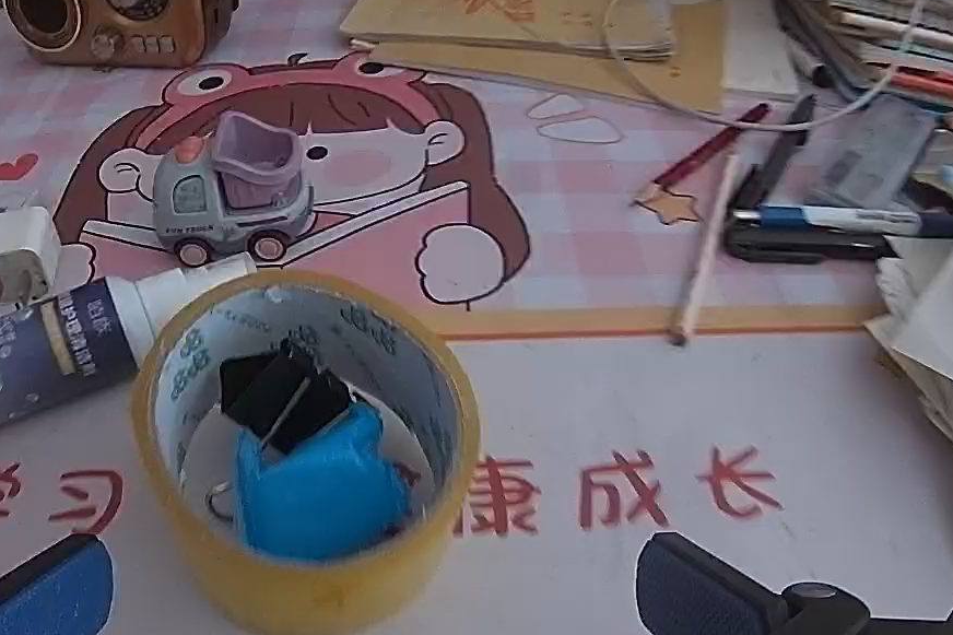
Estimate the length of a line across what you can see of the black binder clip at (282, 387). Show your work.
Real size ≈ 2.7 cm
Opposite edges: (244, 431), (311, 355)
Size in pixels = sqrt((311 - 244)^2 + (431 - 355)^2) = 101 px
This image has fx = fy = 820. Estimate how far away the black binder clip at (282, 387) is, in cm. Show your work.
Depth = focal length * real size / size in pixels = 820 * 2.7 / 101 = 21.9 cm
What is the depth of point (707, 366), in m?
0.257
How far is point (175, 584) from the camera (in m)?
0.216
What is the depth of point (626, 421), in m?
0.245
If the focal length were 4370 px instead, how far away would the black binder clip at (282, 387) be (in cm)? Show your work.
Depth = focal length * real size / size in pixels = 4370 * 2.7 / 101 = 116.8 cm
